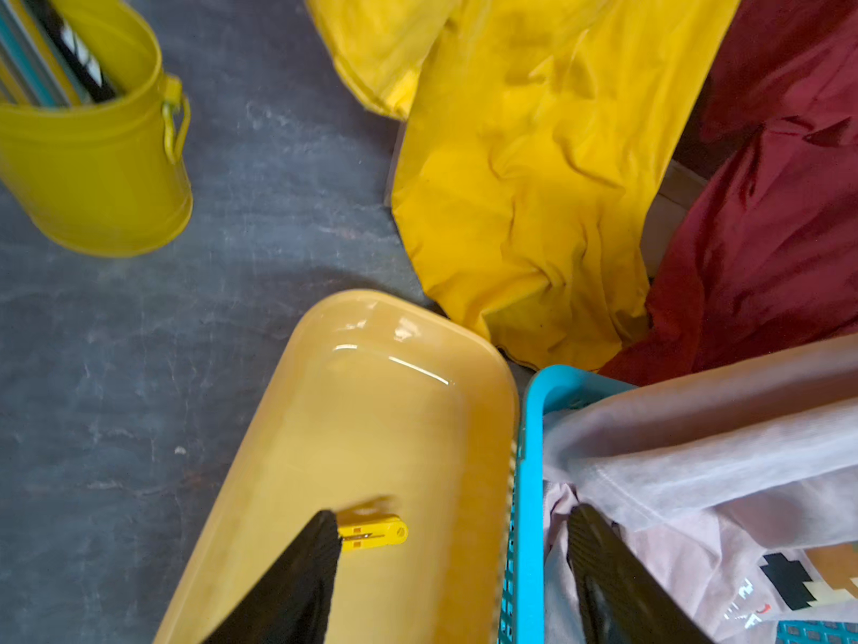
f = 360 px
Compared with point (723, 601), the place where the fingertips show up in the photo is higher.
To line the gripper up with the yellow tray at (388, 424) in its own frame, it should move 2 inches left and 4 inches down.
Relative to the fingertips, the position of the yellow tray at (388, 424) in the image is higher.
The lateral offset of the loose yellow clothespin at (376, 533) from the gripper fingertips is 2 inches left.
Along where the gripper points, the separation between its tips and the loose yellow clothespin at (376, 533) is 4 inches.
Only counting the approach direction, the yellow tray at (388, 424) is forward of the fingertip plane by 6 inches.
